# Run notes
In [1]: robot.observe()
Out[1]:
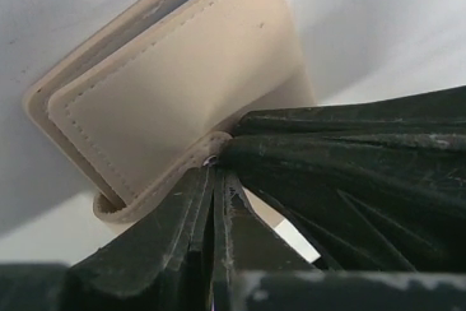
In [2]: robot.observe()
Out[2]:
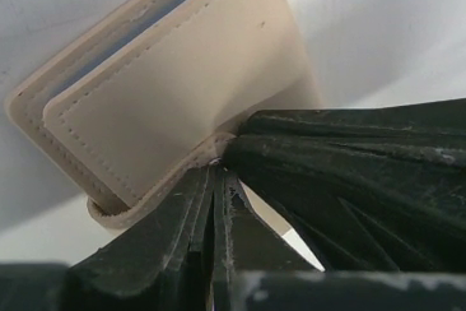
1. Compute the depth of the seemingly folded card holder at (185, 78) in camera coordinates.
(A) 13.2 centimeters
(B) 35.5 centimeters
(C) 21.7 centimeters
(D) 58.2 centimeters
A
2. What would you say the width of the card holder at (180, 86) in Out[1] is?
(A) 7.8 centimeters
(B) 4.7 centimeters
B
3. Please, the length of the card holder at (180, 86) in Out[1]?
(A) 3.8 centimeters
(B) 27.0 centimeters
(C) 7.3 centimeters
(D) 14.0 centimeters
C
